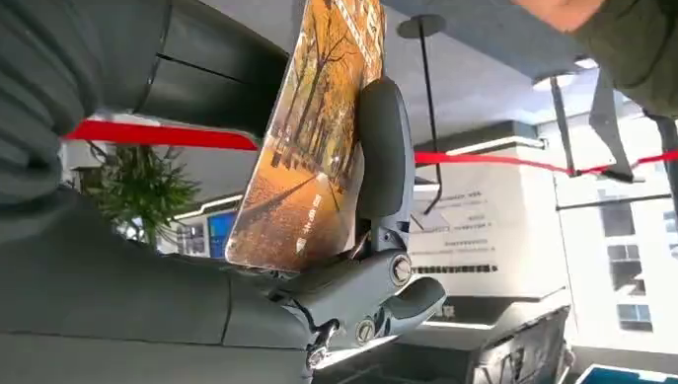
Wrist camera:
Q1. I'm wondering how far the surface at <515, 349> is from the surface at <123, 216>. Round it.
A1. 269 centimetres

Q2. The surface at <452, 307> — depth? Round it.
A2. 529 centimetres

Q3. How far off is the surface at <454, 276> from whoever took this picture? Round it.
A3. 527 centimetres

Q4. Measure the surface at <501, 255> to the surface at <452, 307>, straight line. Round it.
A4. 96 centimetres

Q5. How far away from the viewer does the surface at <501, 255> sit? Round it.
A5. 483 centimetres

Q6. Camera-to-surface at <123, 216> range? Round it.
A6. 282 centimetres

